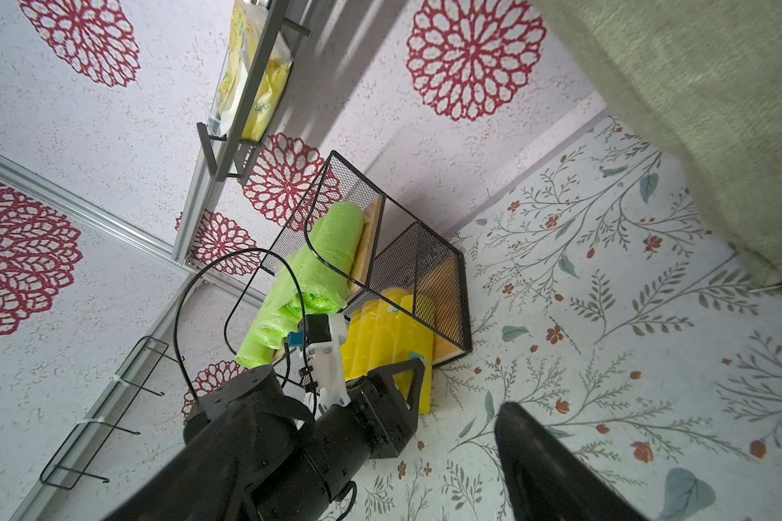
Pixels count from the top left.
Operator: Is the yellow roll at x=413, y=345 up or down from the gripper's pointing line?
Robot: Down.
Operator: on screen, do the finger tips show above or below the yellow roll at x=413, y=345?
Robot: Below.
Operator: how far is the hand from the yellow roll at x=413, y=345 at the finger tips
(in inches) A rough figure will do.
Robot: 12 inches.
